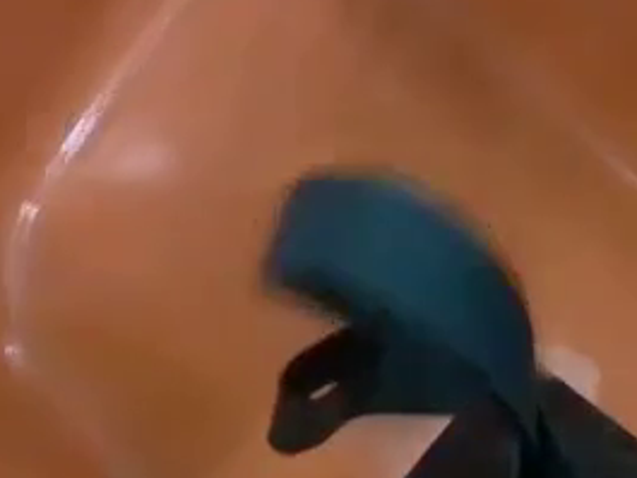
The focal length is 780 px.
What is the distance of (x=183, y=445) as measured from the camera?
0.21 meters

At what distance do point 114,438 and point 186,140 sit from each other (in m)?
0.08

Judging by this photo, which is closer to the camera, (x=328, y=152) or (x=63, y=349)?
(x=328, y=152)

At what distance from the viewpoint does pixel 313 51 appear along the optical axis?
186 millimetres

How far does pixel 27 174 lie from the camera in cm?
20.9

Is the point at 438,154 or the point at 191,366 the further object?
the point at 191,366

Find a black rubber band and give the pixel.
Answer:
[397, 277]

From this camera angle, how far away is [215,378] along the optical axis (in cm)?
20.5

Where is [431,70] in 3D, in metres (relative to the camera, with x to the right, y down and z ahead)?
(0.026, -0.038, 0.177)

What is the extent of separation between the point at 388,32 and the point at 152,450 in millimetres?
123

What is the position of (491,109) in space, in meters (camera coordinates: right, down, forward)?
(0.039, -0.029, 0.173)

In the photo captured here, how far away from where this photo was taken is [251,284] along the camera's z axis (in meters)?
0.20

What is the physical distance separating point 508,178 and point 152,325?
98mm

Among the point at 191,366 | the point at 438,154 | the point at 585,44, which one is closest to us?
the point at 585,44

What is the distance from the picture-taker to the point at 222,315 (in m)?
0.20

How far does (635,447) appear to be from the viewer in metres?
0.08

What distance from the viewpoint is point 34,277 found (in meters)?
0.21

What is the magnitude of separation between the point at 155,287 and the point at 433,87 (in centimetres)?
8.7
